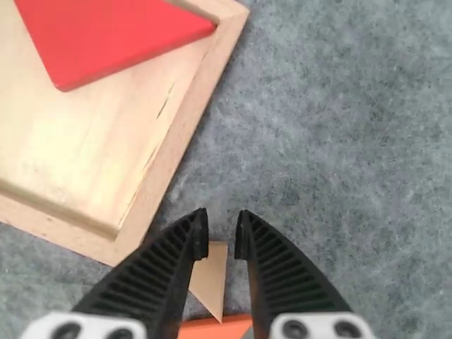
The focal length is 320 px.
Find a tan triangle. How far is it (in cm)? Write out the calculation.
Pixel: (207, 280)
Edges: (205, 307), (210, 241)
Size in pixels = sqrt((210 - 205)^2 + (307 - 241)^2) = 66 px
Physical size: about 2.9 cm
Depth = focal length * physical size / size in pixels = 320 * 2.9 / 66 = 14.1 cm
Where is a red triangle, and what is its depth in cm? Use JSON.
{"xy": [85, 39], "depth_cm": 12.8}
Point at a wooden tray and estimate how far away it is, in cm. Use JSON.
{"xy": [92, 153], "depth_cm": 13.8}
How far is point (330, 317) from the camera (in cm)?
7.8
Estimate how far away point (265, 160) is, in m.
0.148
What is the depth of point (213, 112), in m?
0.144
